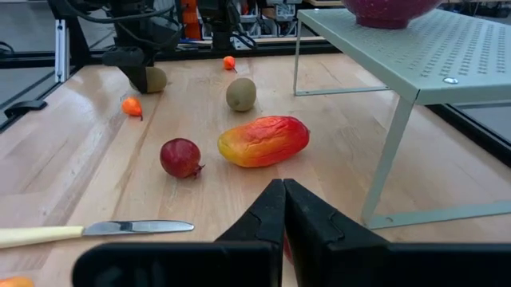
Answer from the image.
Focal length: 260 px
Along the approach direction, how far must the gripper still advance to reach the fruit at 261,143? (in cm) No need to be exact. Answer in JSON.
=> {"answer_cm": 20}
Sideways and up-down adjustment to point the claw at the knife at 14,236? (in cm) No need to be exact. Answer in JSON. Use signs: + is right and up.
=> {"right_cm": -25, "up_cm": -12}
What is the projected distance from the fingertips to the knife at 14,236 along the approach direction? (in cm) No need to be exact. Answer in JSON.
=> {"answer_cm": 10}
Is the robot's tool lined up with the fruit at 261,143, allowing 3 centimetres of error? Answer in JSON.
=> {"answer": false}
